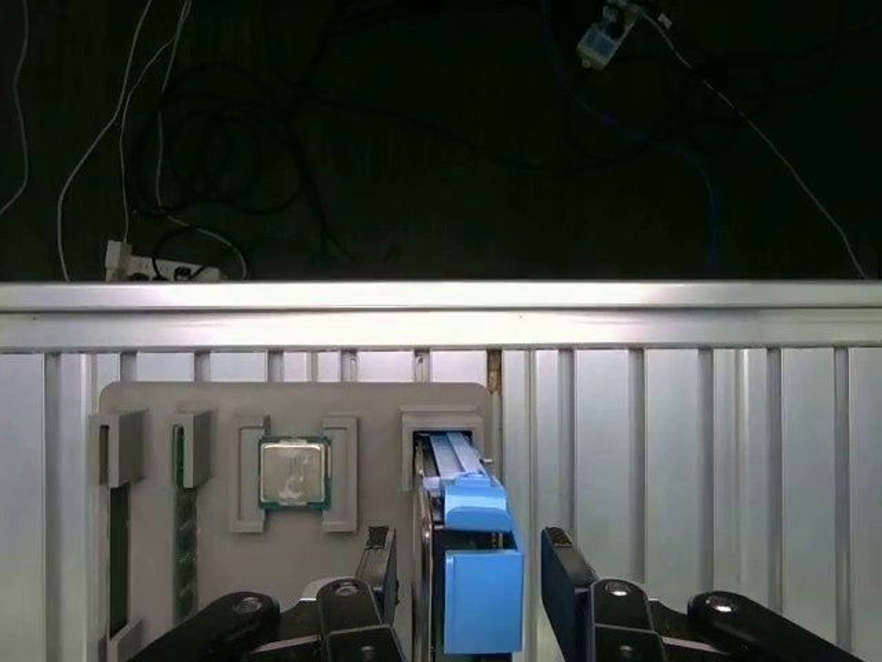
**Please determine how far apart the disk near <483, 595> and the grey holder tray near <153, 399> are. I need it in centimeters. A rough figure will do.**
Close to 22 centimeters.

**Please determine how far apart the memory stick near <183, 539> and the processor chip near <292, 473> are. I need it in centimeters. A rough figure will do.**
Close to 6 centimeters.

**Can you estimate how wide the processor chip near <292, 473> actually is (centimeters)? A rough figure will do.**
It measures about 3 centimeters.

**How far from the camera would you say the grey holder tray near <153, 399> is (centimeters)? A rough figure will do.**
Approximately 28 centimeters.

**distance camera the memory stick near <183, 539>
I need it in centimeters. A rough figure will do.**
27 centimeters.

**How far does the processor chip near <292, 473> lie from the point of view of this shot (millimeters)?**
The processor chip near <292, 473> sits about 275 millimeters away.

